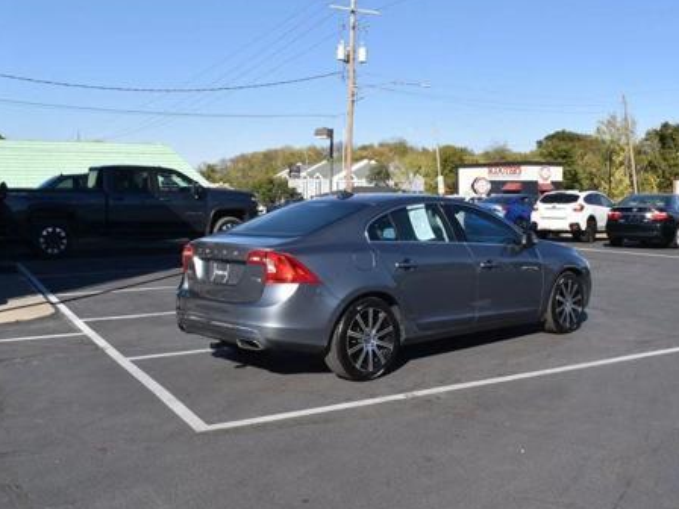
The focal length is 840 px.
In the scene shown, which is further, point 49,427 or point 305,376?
point 305,376

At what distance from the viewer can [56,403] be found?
639 centimetres

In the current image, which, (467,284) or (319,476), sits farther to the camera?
(467,284)

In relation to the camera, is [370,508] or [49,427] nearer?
[370,508]

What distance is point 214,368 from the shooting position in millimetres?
7481

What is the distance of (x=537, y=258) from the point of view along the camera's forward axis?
28.1ft

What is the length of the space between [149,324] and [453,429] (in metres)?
5.26

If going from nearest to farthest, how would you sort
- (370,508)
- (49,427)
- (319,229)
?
1. (370,508)
2. (49,427)
3. (319,229)

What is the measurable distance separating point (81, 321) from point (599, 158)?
66.3m

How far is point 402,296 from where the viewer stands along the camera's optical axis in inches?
282

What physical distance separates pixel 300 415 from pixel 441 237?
251cm

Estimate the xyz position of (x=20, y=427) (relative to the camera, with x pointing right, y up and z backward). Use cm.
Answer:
(-215, -117, -579)

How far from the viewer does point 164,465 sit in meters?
4.99

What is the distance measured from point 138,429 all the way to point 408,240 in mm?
2914

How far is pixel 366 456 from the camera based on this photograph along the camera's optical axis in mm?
5108

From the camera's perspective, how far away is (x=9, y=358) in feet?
26.3

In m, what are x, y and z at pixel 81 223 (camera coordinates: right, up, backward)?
(-5.60, 0.67, -18.58)

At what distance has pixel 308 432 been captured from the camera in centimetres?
561

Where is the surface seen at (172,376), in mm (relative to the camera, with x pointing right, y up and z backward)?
(-1420, -1038, -7227)

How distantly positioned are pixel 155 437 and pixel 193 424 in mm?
331

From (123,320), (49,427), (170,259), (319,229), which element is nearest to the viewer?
(49,427)

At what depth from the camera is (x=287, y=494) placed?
4501 millimetres

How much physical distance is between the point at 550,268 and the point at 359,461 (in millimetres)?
4376
